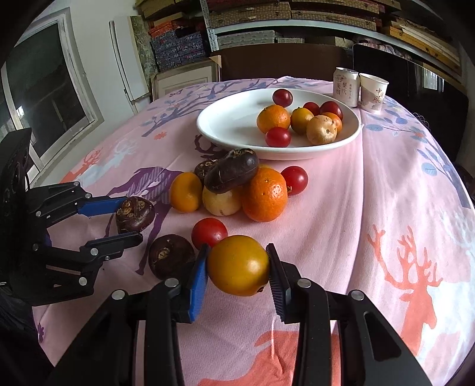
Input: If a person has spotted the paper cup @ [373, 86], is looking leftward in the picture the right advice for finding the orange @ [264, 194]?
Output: yes
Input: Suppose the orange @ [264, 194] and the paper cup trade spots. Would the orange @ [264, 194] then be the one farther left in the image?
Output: no
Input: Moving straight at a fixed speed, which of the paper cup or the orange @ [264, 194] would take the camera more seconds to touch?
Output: the paper cup
